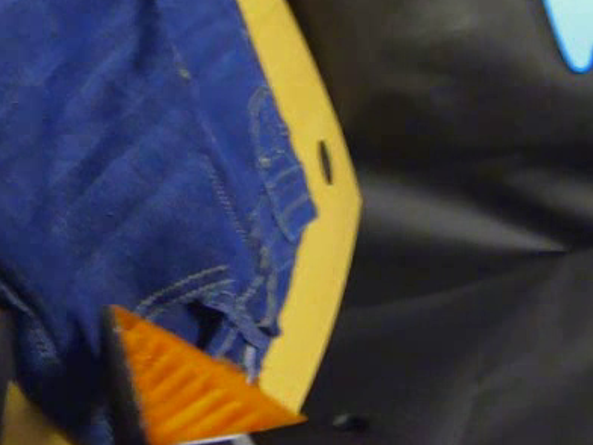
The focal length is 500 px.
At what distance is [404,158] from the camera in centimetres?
76.5

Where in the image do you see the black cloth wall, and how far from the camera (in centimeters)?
(436, 53), 63.2 centimeters

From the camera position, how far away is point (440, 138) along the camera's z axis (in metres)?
0.729

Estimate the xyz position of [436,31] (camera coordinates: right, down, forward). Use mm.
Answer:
(218, -262, 608)

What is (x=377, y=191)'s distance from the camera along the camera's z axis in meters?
0.812

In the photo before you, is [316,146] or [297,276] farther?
[316,146]

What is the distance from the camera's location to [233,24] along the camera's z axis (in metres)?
0.346

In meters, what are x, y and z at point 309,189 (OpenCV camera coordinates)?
(0.012, -0.033, 0.450)

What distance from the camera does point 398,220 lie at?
2.775 feet

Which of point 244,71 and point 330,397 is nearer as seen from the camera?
point 244,71

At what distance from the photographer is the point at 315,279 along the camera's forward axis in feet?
1.563

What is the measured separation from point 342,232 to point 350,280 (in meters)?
0.354

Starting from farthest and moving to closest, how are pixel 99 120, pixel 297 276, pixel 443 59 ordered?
1. pixel 443 59
2. pixel 297 276
3. pixel 99 120

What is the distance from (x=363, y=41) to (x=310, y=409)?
2.209ft

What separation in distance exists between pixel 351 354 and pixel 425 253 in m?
0.237

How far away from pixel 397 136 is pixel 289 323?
44.2 centimetres

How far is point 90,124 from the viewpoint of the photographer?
159 mm

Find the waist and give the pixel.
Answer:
[239, 265]

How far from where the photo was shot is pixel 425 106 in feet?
2.272
